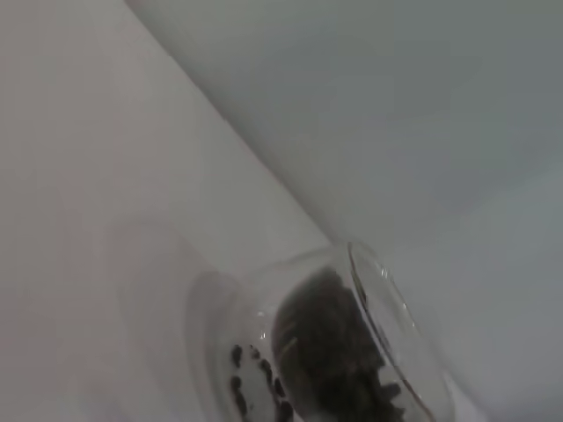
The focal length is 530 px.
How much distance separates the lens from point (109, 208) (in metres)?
0.234

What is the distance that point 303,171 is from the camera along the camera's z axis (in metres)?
0.512

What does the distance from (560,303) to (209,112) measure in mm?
526

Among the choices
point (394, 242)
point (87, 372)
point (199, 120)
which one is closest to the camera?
point (87, 372)

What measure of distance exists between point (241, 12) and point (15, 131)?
9.82 inches

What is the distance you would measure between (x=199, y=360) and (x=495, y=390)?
0.725 metres

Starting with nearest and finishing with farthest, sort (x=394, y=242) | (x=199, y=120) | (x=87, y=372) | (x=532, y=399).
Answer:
(x=87, y=372) → (x=199, y=120) → (x=394, y=242) → (x=532, y=399)

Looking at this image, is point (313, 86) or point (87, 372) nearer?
point (87, 372)

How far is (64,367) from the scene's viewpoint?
167 millimetres

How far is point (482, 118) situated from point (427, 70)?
0.077 m

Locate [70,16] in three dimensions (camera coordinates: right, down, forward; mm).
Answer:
(-114, -110, 301)

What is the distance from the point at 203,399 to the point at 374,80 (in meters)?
0.322

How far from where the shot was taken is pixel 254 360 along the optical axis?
262 millimetres

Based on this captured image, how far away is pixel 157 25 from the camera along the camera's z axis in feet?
1.338

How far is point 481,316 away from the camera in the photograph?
2.270ft

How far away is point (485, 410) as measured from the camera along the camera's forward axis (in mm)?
863

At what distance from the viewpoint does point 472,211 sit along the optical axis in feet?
1.859

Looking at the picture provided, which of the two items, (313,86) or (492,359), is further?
(492,359)

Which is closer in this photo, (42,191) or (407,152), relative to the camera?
(42,191)

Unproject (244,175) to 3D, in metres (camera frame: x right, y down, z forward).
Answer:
(-0.025, -0.031, 0.430)

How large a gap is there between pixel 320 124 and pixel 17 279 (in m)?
0.349

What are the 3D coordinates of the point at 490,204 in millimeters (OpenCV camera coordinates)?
(223, -9, 562)

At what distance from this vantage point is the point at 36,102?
8.96 inches
